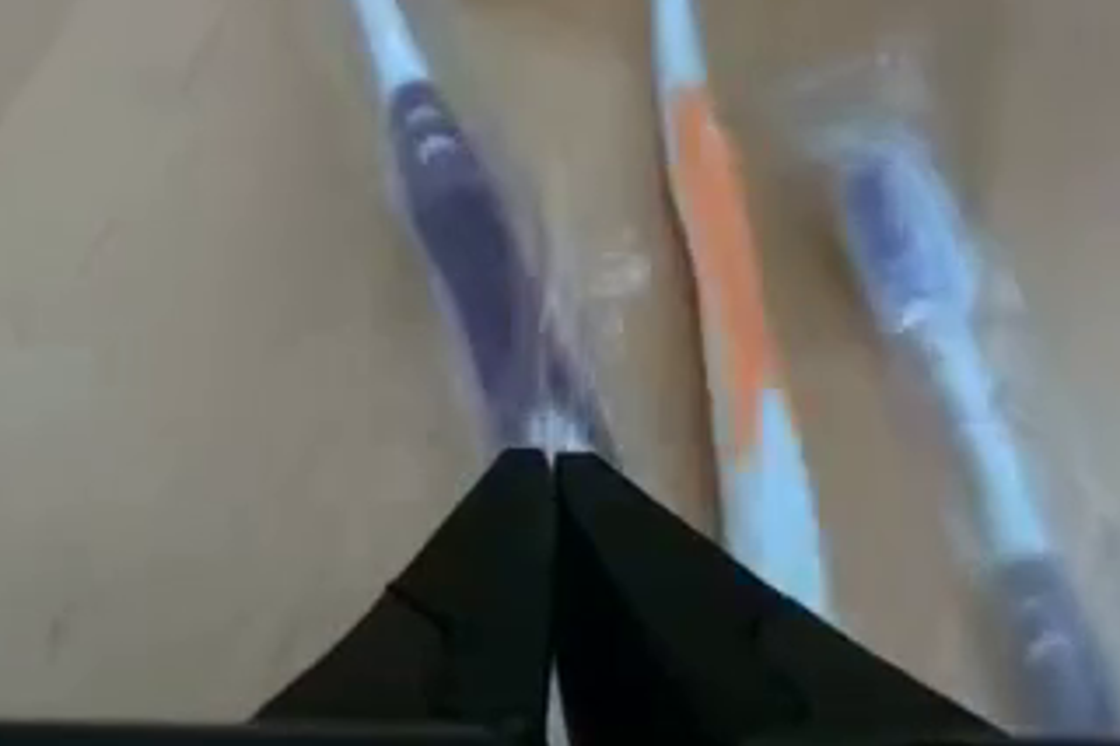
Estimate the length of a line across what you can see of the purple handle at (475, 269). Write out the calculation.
Physical size ≈ 5.1 cm
Edges: (396, 94), (542, 416)
Size in the image = sqrt((542 - 396)^2 + (416 - 94)^2) = 354 px
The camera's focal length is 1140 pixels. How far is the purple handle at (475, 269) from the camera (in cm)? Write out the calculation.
Depth = focal length * physical size / size in the image = 1140 * 5.1 / 354 = 16.4 cm
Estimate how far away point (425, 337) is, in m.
0.151
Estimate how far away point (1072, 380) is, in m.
0.179
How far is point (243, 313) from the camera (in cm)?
14.6
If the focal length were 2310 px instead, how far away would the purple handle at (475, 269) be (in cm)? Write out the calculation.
Depth = focal length * physical size / size in the image = 2310 * 5.1 / 354 = 33.3 cm
